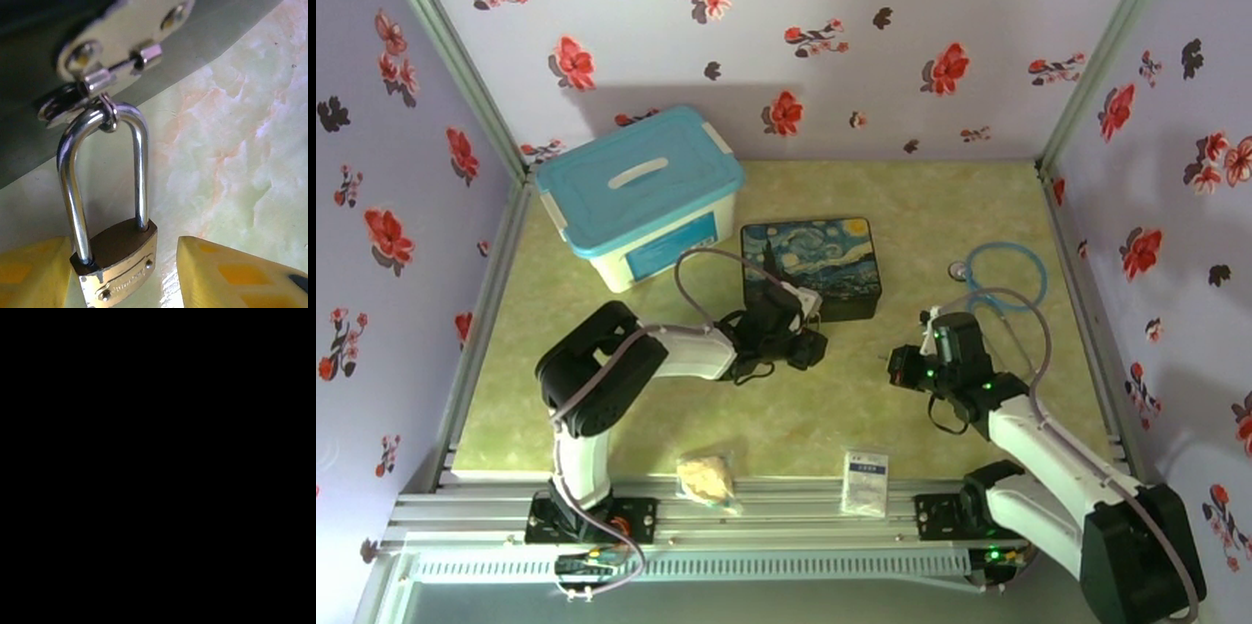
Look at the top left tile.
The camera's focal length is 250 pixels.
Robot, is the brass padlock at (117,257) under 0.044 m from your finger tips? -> yes
